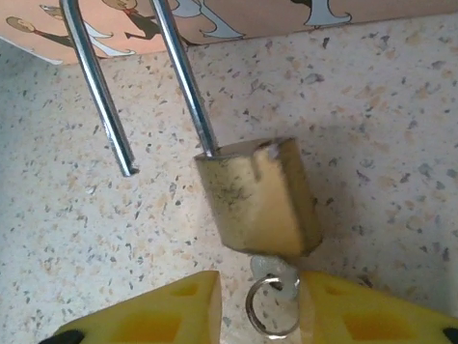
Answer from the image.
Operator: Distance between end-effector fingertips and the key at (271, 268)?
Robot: 0.7 centimetres
